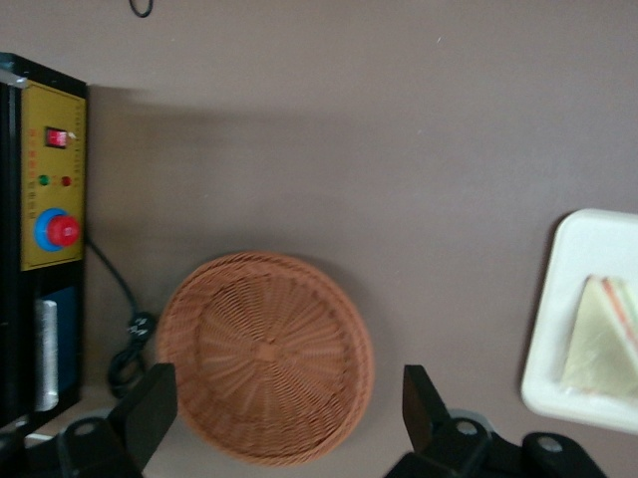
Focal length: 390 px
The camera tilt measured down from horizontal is 79 degrees.
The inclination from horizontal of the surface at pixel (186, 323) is 58 degrees.
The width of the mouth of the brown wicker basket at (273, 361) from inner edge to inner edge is 27.1 centimetres.
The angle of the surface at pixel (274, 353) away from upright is 88 degrees.
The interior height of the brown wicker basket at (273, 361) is 4.5 centimetres.
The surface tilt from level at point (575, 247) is 1 degree.
